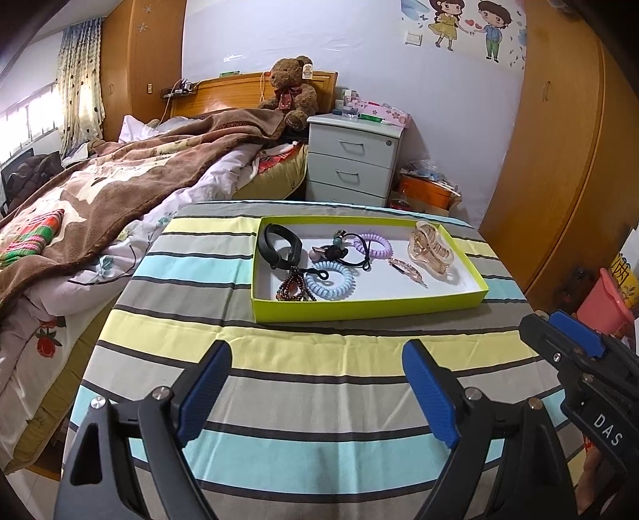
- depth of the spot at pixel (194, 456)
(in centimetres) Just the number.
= 13.3
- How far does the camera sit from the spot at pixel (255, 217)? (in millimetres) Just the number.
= 380
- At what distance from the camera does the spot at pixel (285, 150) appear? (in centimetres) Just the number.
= 99.7
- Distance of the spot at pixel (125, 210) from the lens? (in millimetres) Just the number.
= 465
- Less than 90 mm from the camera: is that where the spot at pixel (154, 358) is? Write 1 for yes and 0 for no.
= 0
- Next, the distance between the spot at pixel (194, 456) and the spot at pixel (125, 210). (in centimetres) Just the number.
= 59.1
